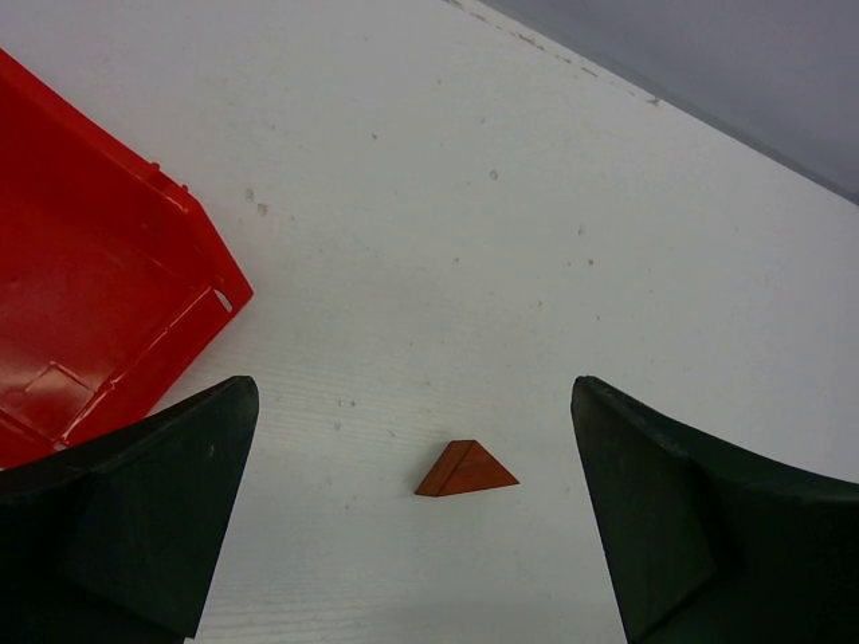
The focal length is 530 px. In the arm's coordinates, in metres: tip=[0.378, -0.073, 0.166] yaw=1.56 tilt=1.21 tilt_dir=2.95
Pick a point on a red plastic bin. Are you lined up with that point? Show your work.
Red plastic bin: at (121, 278)
Where the gripper would land if lowered vertically: (287, 457)
Error right in the picture: about -0.096 m
Error up in the picture: about 0.086 m
Picture right, in the arm's axes = (cos(yaw), sin(yaw)) = (cos(1.56), sin(1.56)) = (0.011, 1.000)
Picture up, in the arm's axes = (-sin(yaw), cos(yaw)) = (-1.000, 0.011)
Move = error right * picture right + error up * picture up = -0.096 * (0.011, 1.000) + 0.086 * (-1.000, 0.011) = (-0.087, -0.095) m
Goal = tip + move = (0.378, -0.073) + (-0.087, -0.095) = (0.291, -0.168) m
Distance to move = sqrt((-0.087)^2 + (-0.095)^2) = 0.129 m
Lined up (within 0.02 m)? 0.129 >= 0.02, so no
